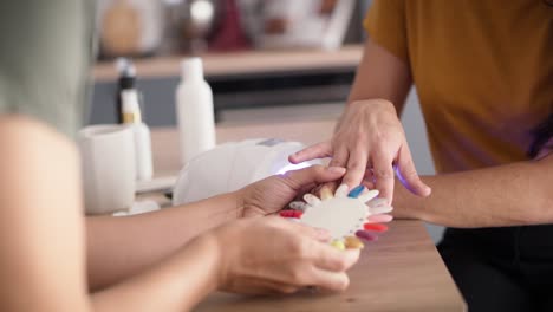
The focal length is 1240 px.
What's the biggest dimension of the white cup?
0.12 m
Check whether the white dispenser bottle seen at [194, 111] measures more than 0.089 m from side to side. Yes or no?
no
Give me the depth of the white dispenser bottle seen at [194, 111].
1.86 m
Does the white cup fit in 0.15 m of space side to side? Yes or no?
yes
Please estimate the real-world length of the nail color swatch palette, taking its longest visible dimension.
0.12 m
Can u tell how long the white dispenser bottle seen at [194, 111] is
0.15 m
